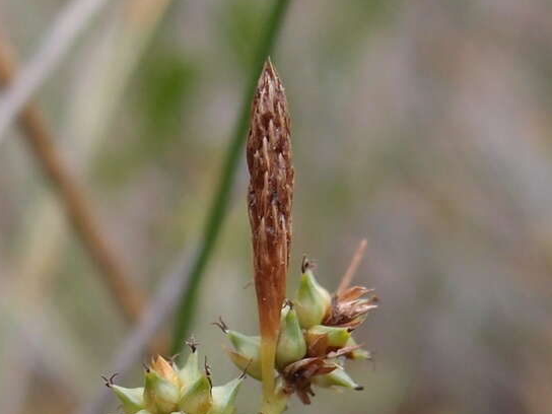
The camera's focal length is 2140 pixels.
**Question:** Work out how far the brown papery scale at (270, 198) is from the camera's viewpoint.
A) 6.1 inches B) 3.8 inches C) 15.2 inches D) 9.6 inches
**Answer:** B) 3.8 inches

